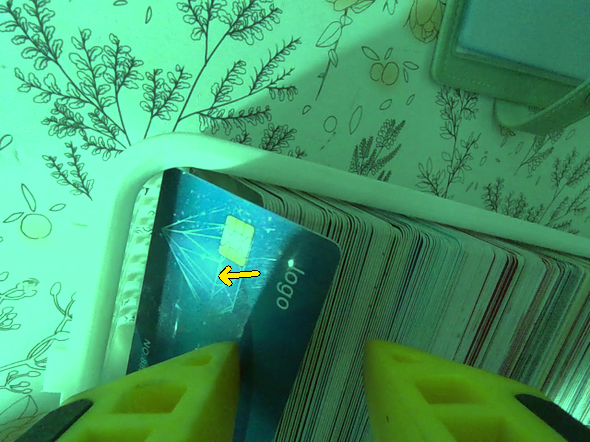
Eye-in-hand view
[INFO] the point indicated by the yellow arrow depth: 86 mm
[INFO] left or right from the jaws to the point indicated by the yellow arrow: Left
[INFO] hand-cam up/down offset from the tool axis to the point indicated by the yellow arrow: Up 23 mm
